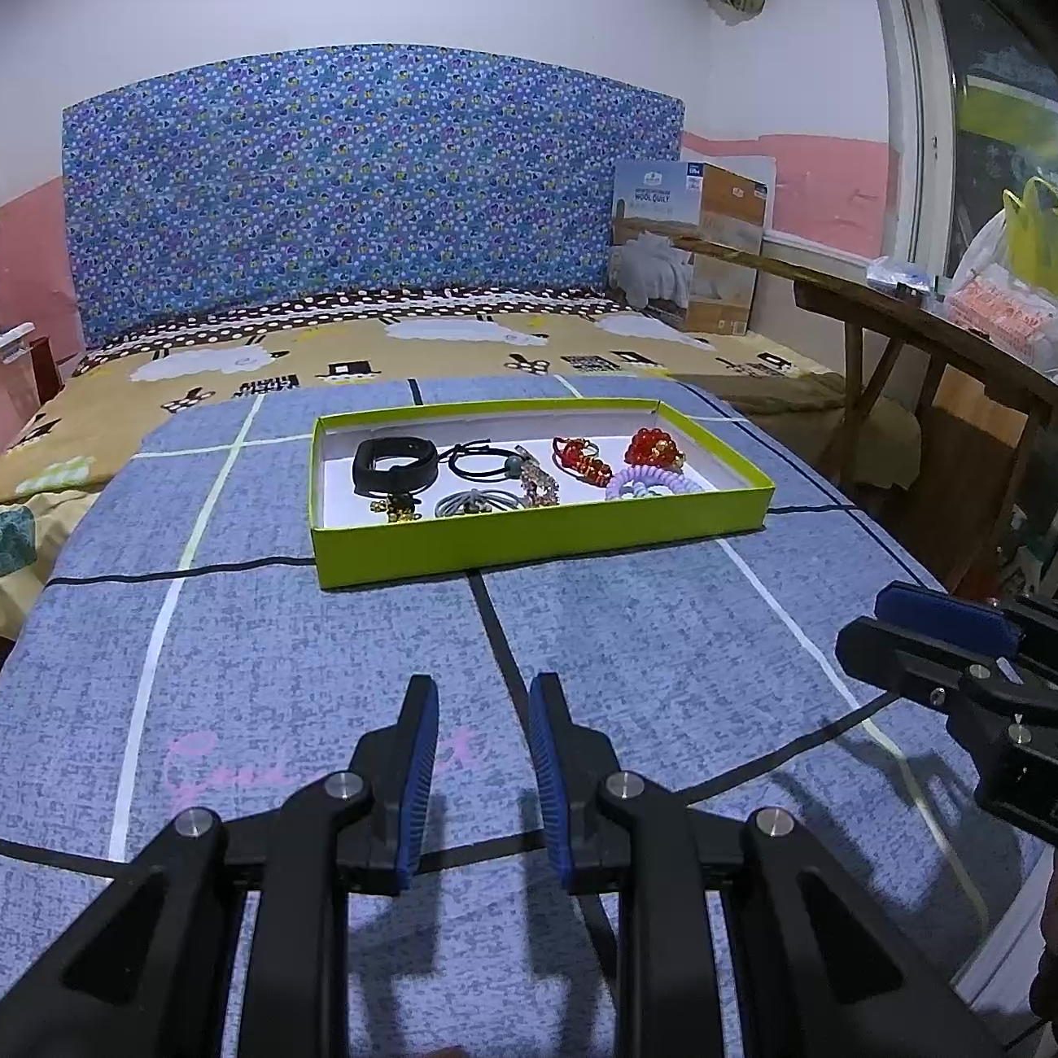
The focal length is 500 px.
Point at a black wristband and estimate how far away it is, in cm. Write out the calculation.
Location: (404, 479)
Endpoints: (352, 465), (438, 465)
Size in pixels = 438 - 352 = 86 px
Real size ≈ 5.3 cm
Distance from the camera = focal length * real size / size in pixels = 500 * 5.3 / 86 = 30.8 cm
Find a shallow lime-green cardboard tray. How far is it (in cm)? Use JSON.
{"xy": [377, 553], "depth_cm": 22.5}
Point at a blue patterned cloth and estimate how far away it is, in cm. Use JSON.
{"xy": [286, 174], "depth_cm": 98.6}
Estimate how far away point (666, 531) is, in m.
0.269
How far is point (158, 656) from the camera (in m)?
0.188
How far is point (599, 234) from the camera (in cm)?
135.4
